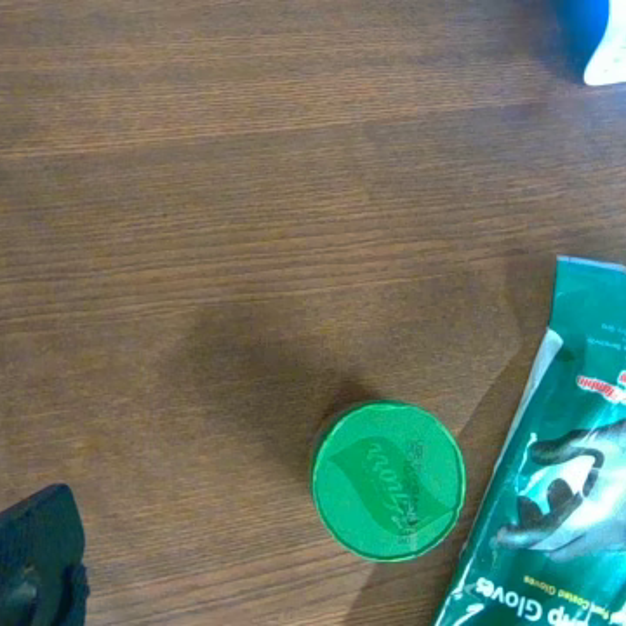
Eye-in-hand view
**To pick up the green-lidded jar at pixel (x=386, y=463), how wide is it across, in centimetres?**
Somewhere near 6.6 cm.

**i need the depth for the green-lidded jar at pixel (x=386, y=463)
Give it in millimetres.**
Roughly 244 mm from the viewpoint.

